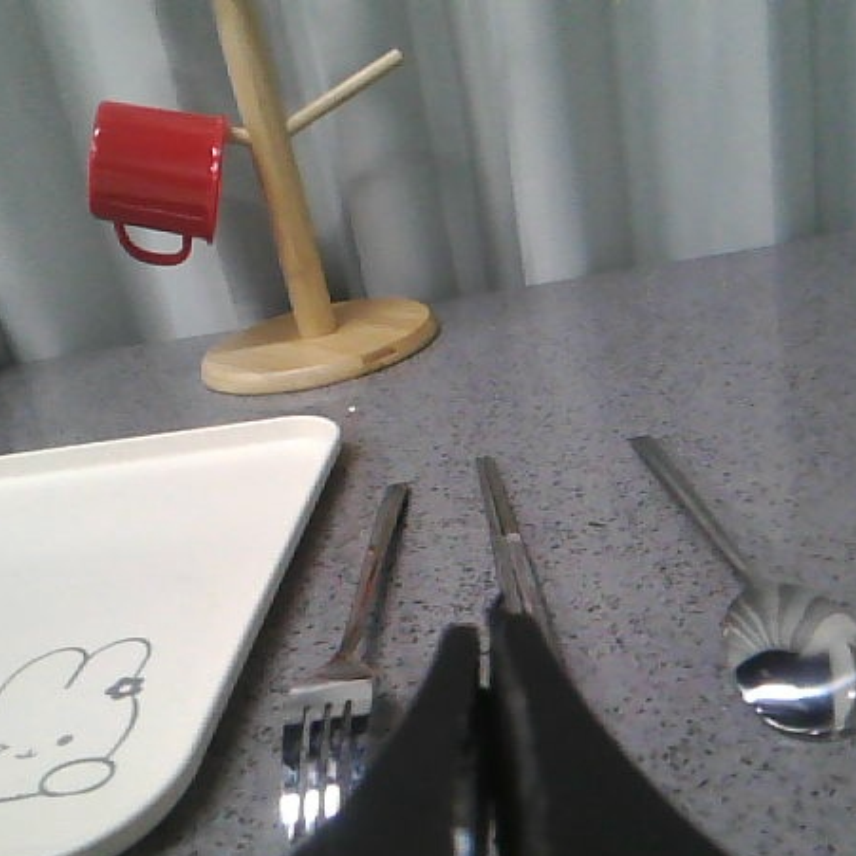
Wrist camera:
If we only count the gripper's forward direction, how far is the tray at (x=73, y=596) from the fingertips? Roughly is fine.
roughly 21 cm

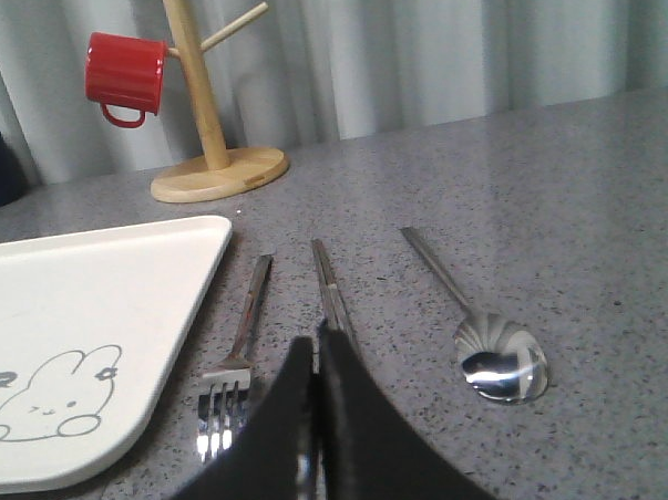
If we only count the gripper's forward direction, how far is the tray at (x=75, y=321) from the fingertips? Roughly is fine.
roughly 21 cm

